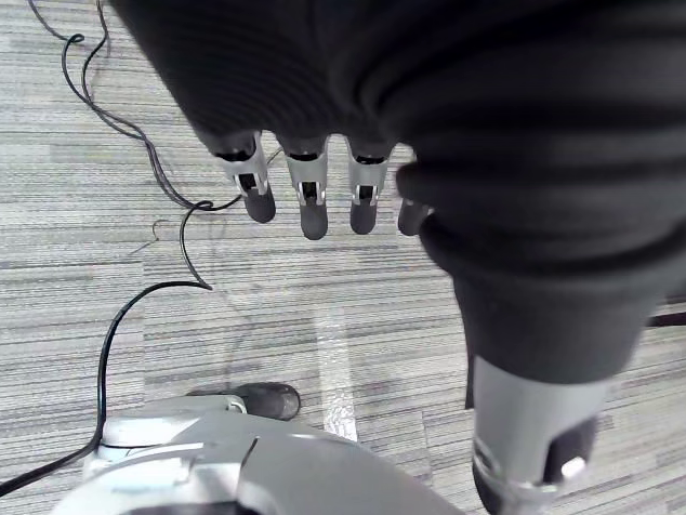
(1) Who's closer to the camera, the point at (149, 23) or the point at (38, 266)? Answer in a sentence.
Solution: Of the point at (149, 23) and the point at (38, 266), the shallower in depth is the point at (149, 23).
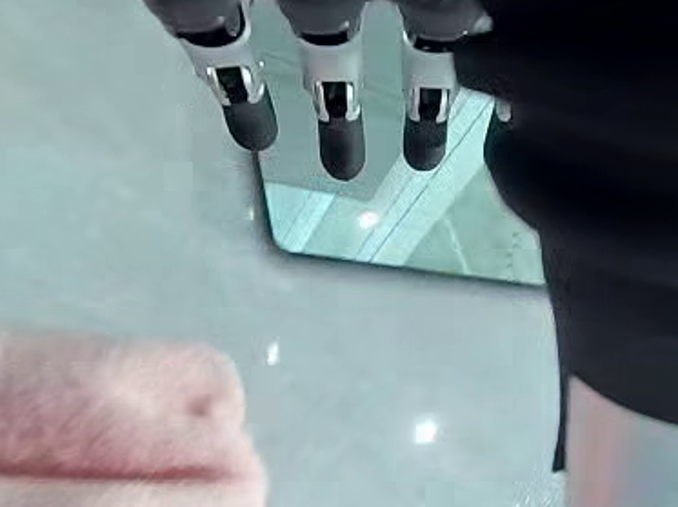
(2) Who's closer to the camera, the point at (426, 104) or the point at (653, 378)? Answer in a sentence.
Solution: Of the point at (426, 104) and the point at (653, 378), the shallower in depth is the point at (653, 378).
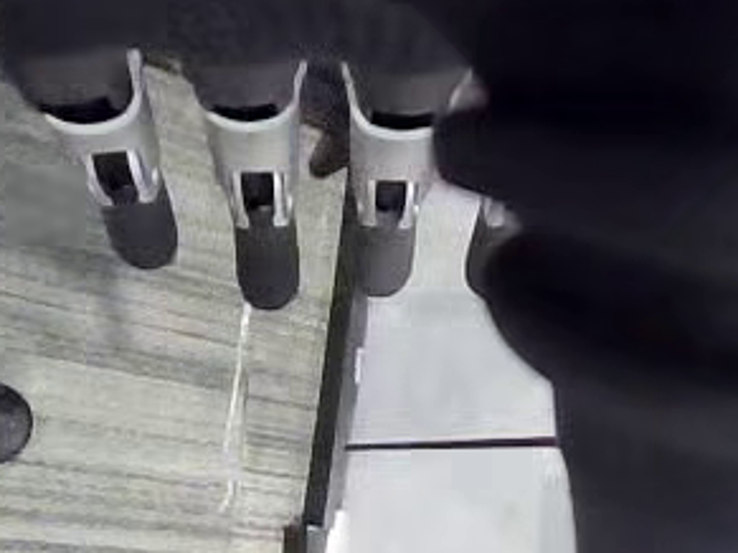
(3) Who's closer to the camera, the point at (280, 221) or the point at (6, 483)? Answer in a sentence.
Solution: Of the point at (280, 221) and the point at (6, 483), the shallower in depth is the point at (280, 221).
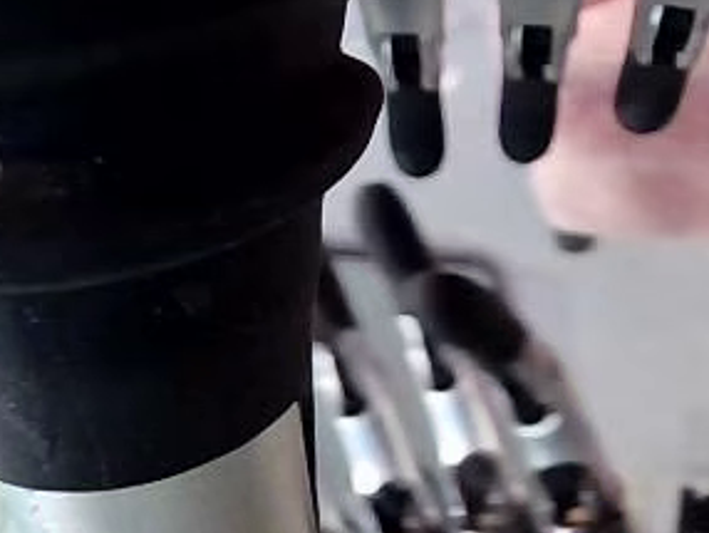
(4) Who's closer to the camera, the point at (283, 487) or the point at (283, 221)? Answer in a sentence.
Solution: Of the point at (283, 487) and the point at (283, 221), the shallower in depth is the point at (283, 221).
